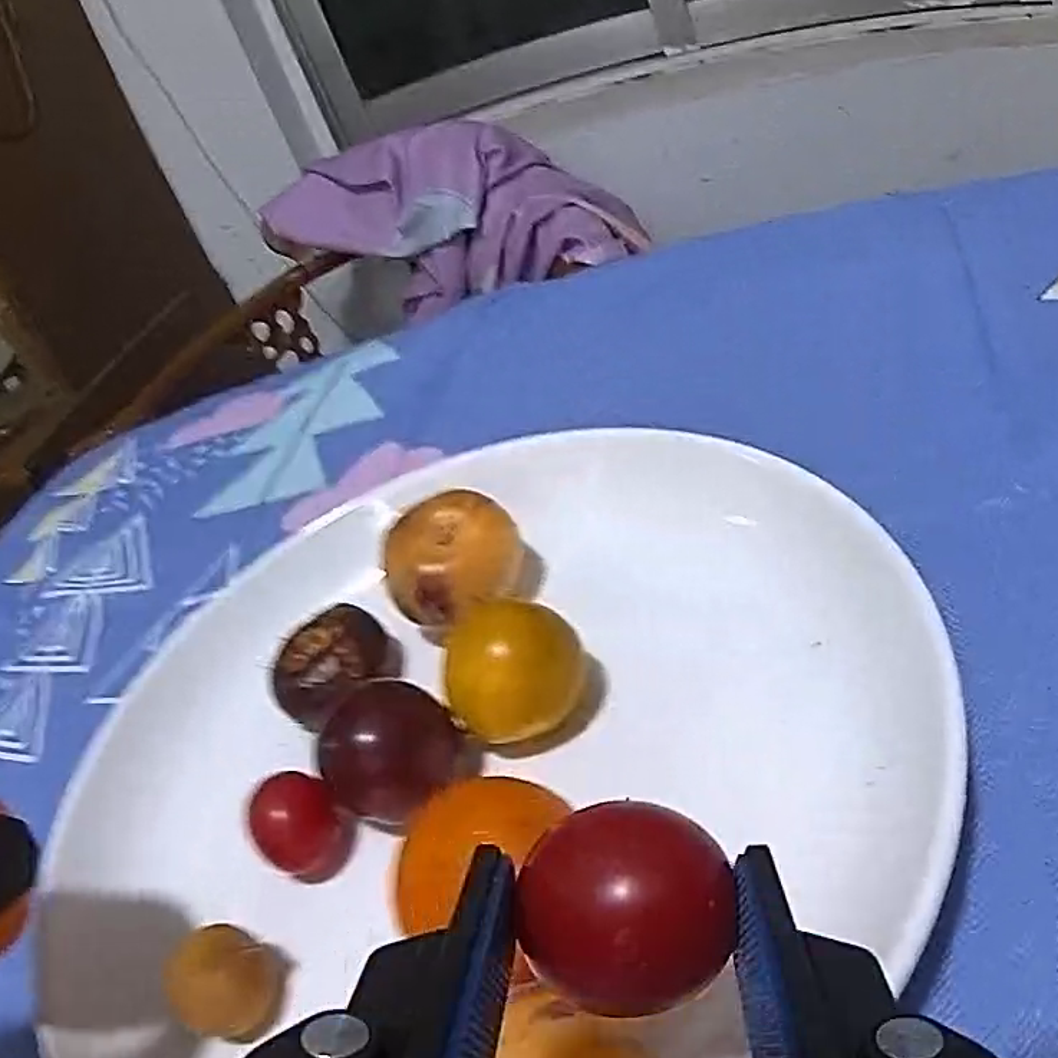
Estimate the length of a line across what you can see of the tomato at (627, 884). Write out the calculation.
Physical size ≈ 2.9 cm
Edge pixels: (627, 801), (627, 1017)
Size in pixels = 1017 - 801 = 216 px
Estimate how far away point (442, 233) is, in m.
0.904
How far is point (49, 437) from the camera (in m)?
0.907
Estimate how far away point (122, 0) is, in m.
0.899
